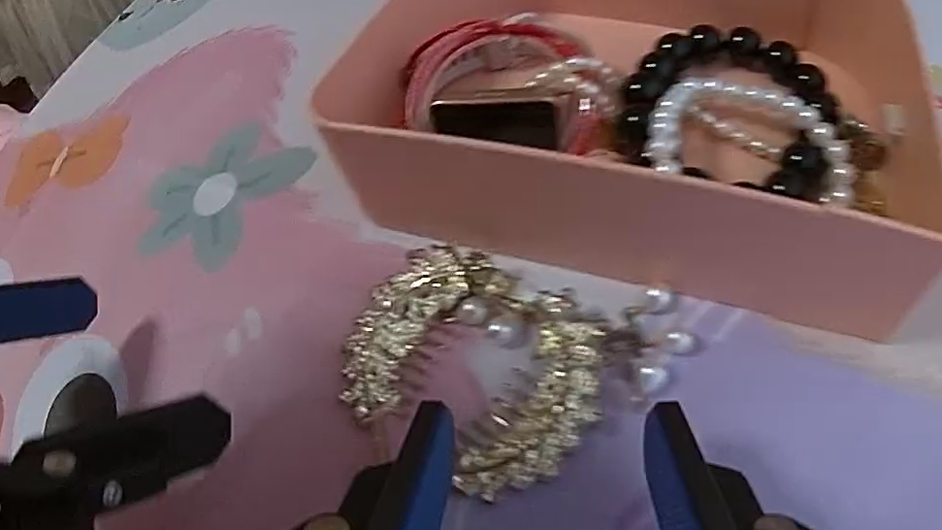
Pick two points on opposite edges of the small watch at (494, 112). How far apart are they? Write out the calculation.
True size ~ 4.3 cm
Edges: (432, 103), (567, 123)
Apparent size = sqrt((567 - 432)**2 + (123 - 103)**2) = 136 px
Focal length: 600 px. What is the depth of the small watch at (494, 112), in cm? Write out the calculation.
Depth = focal length * true size / apparent size = 600 * 4.3 / 136 = 19.0 cm
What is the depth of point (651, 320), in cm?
16.0
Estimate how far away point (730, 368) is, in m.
0.152
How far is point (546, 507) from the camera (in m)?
0.136
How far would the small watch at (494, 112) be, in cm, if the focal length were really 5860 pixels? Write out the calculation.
Depth = focal length * true size / apparent size = 5860 * 4.3 / 136 = 185.3 cm
